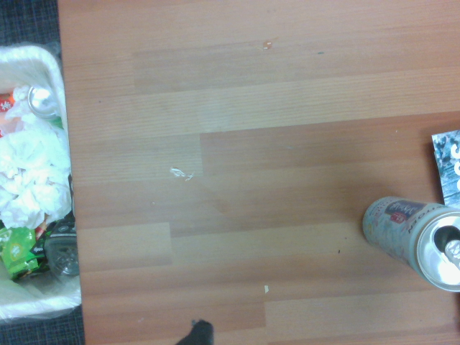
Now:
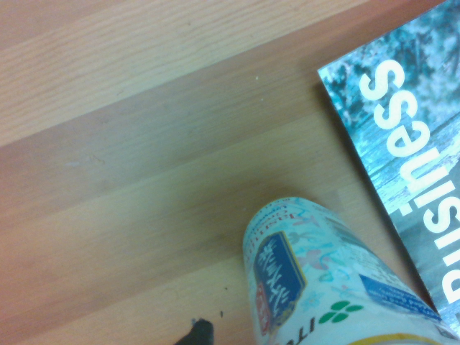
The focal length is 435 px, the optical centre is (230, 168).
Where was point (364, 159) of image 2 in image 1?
[443, 188]
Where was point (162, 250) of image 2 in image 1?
[318, 206]
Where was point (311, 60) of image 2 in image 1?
[427, 130]
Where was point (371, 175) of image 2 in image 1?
[444, 197]
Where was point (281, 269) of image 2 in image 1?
[409, 207]
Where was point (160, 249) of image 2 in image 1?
[317, 205]
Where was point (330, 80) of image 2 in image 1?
[436, 142]
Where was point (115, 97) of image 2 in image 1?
[320, 120]
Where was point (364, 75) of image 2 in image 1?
[454, 144]
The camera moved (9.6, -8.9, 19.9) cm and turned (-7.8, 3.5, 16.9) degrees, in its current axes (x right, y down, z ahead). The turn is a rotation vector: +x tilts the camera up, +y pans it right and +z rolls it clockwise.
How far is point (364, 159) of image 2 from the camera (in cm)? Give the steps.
Same point in image 1: (443, 188)
Lens distortion: small
Without the rotation = (443, 188) rotated by (7.8, -3.5, -16.9) degrees = (402, 72)
Parallax in y = 72 − 159 = -87 px
Pixels from centre = 72 − 168 = -96 px
Depth = (focal length × move down − pixels from centre × move ahead) ÷ parallax = (435 × (-8.9) − (-96) × 19.9) ÷ (-87) = (-3871.5 − (-1910.4)) ÷ (-87) = -1961.1 ÷ (-87) = 22.5 cm
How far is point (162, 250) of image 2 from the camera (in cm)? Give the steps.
Same point in image 1: (318, 206)
Lens distortion: small
Without the rotation = (318, 206) rotated by (7.8, -3.5, -16.9) degrees = (290, 124)
Parallax in x = 290 − 162 = 128 px
Pixels from centre = 290 − 230 = 60 px
Depth = (focal length × move right − pixels from centre × move ahead) ÷ parallax = (435 × 9.6 − 60 × 19.9) ÷ 128 = (4176 − 1194) ÷ 128 = 2982 ÷ 128 = 23.3 cm
